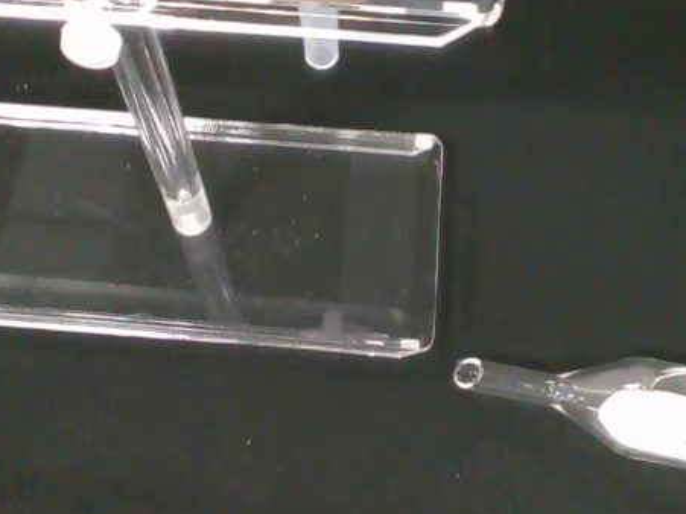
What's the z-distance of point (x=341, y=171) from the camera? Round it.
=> 0.39 m
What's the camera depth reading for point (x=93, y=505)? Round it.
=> 0.33 m
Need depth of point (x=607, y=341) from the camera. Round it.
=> 0.35 m
